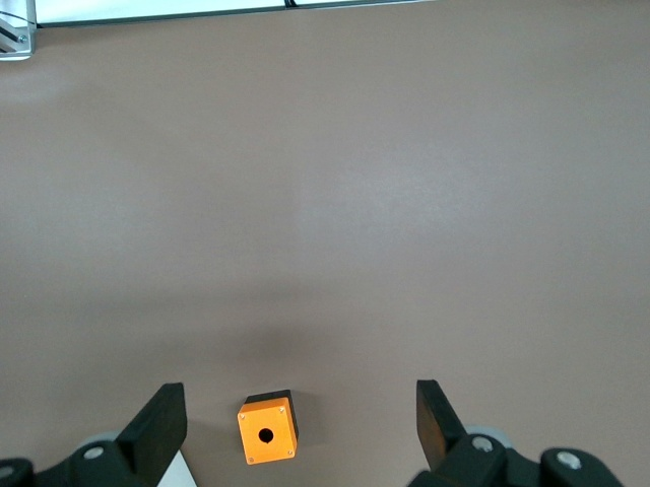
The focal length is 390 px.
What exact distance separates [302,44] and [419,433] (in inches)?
23.76

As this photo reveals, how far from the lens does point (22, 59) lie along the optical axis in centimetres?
62.6

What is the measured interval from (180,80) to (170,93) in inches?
1.03

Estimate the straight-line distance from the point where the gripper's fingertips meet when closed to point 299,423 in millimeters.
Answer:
520

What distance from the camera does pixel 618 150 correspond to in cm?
59.3

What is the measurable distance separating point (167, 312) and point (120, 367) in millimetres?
122

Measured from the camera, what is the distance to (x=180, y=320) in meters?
0.63

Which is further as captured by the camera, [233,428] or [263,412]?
[233,428]

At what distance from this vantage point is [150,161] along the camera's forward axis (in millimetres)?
623

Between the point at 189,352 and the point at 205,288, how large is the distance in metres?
0.11

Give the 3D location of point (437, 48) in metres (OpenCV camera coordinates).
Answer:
(0.168, -0.302, 0.598)

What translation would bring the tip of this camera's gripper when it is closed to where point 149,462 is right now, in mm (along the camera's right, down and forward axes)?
(-44, 7, -44)

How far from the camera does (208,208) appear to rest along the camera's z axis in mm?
622

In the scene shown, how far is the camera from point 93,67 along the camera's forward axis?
62.1 cm

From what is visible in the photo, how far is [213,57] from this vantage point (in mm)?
612

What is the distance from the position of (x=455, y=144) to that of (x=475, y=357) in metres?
0.33

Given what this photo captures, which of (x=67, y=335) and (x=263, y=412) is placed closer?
(x=263, y=412)

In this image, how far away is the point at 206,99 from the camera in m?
0.62

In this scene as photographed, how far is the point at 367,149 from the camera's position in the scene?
60.9 cm

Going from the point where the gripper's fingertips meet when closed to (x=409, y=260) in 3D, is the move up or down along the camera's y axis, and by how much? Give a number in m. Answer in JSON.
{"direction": "up", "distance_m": 0.036}

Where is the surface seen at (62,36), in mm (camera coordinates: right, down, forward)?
(-423, -334, 621)

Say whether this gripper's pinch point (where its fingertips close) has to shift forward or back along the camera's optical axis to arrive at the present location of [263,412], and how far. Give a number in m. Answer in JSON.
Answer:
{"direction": "forward", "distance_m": 0.403}

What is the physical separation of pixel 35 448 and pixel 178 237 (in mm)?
432

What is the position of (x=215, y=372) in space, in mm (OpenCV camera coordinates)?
(-180, 206, 631)

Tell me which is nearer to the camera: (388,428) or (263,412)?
(263,412)
